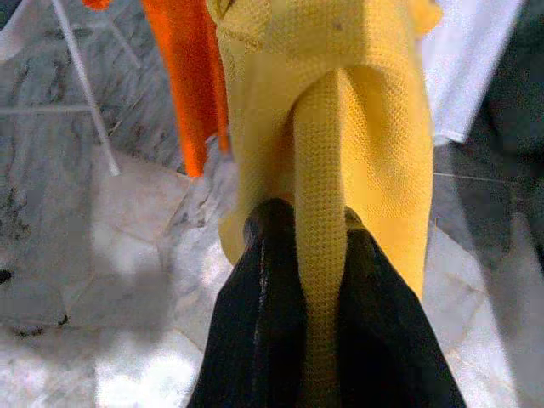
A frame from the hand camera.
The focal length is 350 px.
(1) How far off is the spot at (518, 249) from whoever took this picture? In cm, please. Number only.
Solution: 79.6
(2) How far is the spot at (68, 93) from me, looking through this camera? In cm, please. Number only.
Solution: 105.7
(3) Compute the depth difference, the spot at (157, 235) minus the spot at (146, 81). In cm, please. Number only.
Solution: -22.9
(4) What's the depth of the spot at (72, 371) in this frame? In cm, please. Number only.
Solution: 70.0
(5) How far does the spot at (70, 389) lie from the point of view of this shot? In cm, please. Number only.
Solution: 68.7
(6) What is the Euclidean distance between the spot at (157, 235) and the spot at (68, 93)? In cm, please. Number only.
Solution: 59.1
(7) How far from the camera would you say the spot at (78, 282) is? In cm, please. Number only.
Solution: 79.4
